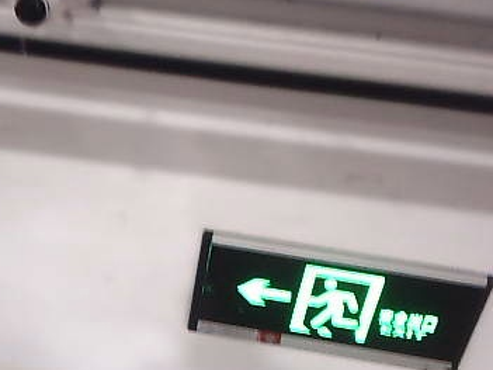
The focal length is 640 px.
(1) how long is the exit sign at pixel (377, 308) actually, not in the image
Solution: roughly 14.5 in
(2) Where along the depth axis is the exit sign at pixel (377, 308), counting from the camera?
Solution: roughly 33.2 in
